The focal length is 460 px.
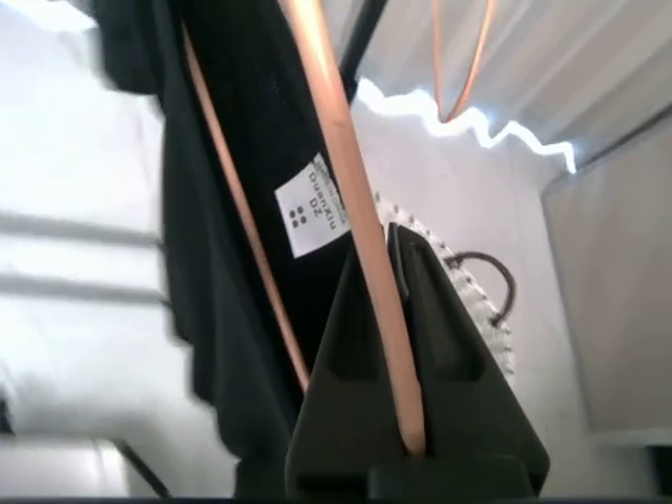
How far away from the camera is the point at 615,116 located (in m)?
1.380

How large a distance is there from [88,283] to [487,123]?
1.309 meters

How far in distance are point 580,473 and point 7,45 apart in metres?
1.881

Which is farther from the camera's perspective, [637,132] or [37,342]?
[637,132]

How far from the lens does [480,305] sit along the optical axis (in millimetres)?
816

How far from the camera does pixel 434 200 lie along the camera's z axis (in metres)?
1.408

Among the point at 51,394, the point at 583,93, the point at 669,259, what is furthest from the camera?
the point at 583,93

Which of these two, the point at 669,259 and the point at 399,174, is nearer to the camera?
the point at 669,259

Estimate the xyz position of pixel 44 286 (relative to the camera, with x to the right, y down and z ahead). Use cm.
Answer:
(-64.1, 7.5, 100.6)

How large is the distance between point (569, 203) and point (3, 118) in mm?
1610

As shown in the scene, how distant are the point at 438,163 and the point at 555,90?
40.8 cm

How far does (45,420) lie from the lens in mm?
919

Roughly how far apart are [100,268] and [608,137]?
1499mm

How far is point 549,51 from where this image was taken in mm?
1218

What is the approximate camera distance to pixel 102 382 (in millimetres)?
972

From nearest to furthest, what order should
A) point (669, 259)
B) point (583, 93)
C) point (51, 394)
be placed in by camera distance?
point (51, 394), point (669, 259), point (583, 93)

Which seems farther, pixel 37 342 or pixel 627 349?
pixel 627 349

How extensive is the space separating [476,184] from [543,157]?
12.92 inches

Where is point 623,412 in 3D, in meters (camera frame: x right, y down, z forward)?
(0.766, 0.427, 1.172)

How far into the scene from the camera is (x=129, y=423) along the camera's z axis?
961 millimetres

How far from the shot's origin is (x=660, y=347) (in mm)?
1117

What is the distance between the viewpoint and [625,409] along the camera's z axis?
1.170 m

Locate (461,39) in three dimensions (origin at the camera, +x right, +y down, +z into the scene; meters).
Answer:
(0.340, -0.575, 1.213)
